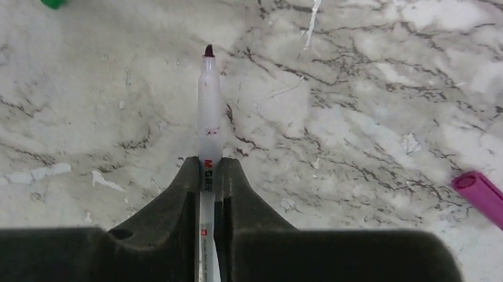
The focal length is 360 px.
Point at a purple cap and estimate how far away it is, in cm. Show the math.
Position in the image: (475, 187)
Endpoints: (481, 211), (499, 190)
Size in the image = √((499 − 481)² + (211 − 190)²) = 28 px
Actual size ≈ 1.3 cm
Depth = focal length × actual size / size in the image = 360 × 1.3 / 28 = 16.7 cm
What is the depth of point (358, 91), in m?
0.167
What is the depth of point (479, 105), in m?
0.167
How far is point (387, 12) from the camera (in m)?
0.155
